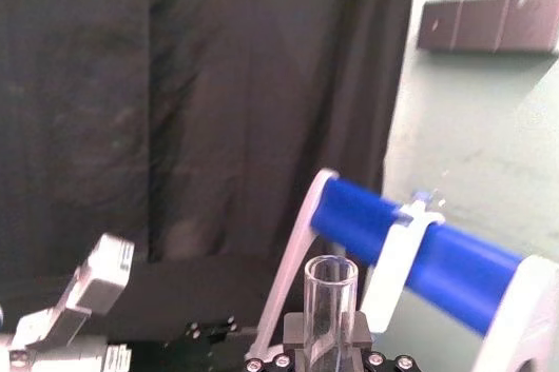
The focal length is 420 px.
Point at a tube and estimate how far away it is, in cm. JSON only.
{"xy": [332, 296], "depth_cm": 13.5}
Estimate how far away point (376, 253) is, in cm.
43.7
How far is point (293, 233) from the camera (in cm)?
54.8
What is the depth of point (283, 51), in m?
0.796
